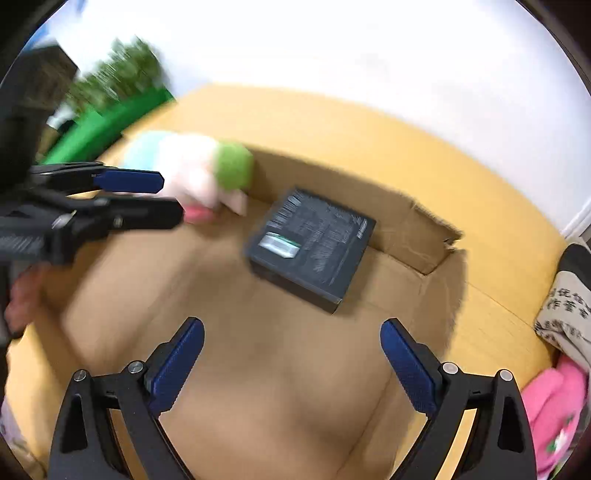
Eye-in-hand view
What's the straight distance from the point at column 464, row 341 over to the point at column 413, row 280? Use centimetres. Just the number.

10.8

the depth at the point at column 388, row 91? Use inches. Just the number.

16.5

